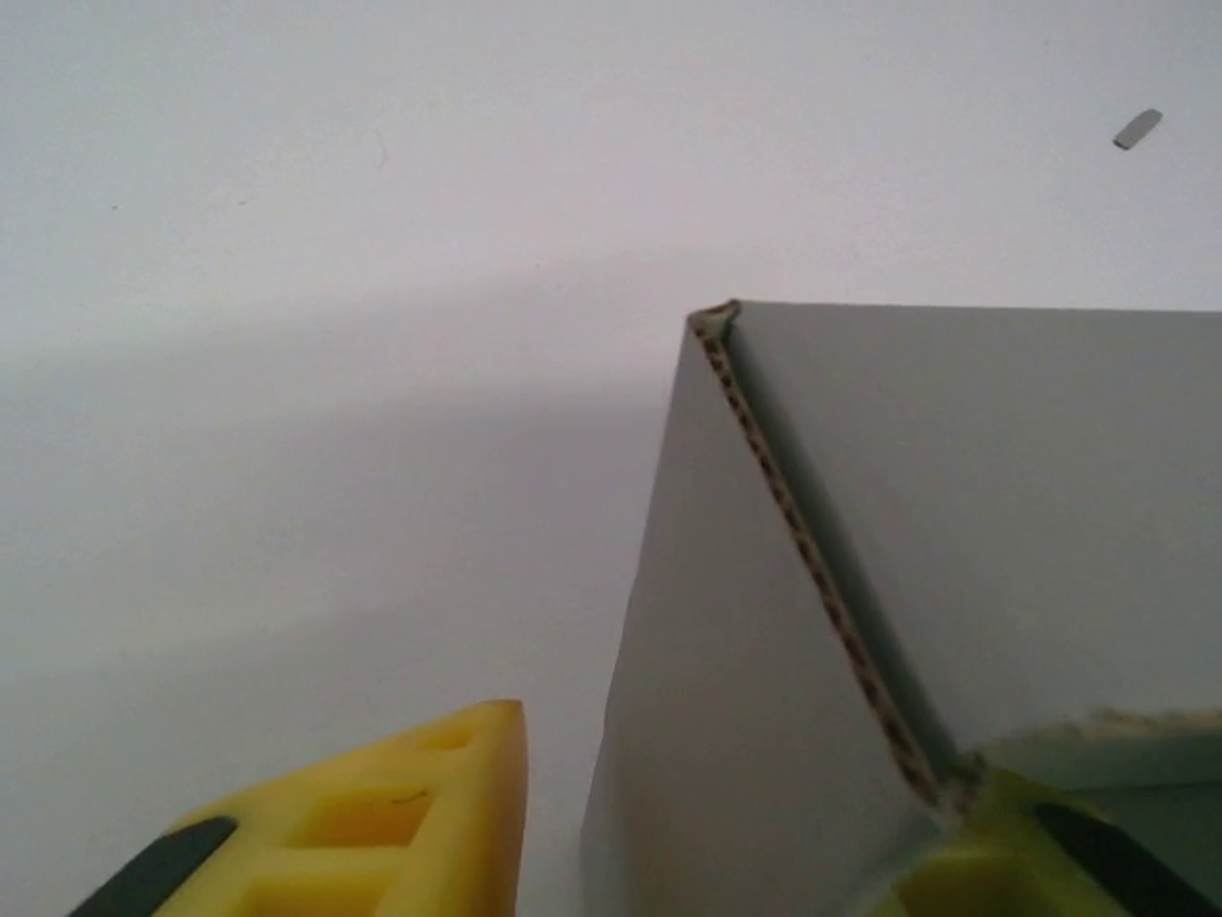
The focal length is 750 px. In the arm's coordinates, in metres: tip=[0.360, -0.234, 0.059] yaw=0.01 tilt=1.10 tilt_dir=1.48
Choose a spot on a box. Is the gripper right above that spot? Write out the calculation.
Box: at (930, 568)
Going straight down, the gripper lands at: (567, 811)
Error right in the image ≈ 0.012 m
Error up in the image ≈ -0.002 m
Image right, in the arm's axes = (cos(yaw), sin(yaw)) = (cos(0.01), sin(0.01)) = (1.000, 0.010)
Image up, in the arm's axes = (-sin(yaw), cos(yaw)) = (-0.010, 1.000)
Move = error right × image right + error up × image up = 0.012 × (1.000, 0.010) + (-0.002) × (-0.010, 1.000) = (0.012, -0.002) m
New position = tip + move = (0.360, -0.234) + (0.012, -0.002) = (0.372, -0.236) m
Distance to move = √(0.012² + (-0.002)²) = 0.012 m
Lined up (within 0.02 m)? 0.012 < 0.02, so yes
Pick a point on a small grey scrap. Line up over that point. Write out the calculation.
Small grey scrap: at (1152, 115)
Going straight down, the gripper lands at: (567, 811)
Error right in the image ≈ 0.228 m
Error up in the image ≈ 0.269 m
Image right, in the arm's axes = (cos(yaw), sin(yaw)) = (cos(0.01), sin(0.01)) = (1.000, 0.010)
Image up, in the arm's axes = (-sin(yaw), cos(yaw)) = (-0.010, 1.000)
Move = error right × image right + error up × image up = 0.228 × (1.000, 0.010) + 0.269 × (-0.010, 1.000) = (0.225, 0.271) m
New position = tip + move = (0.360, -0.234) + (0.225, 0.271) = (0.585, 0.037) m
Distance to move = √(0.225² + 0.271²) = 0.352 m
Lined up before the move (within 0.02 m)? 0.352 ≥ 0.02, so no
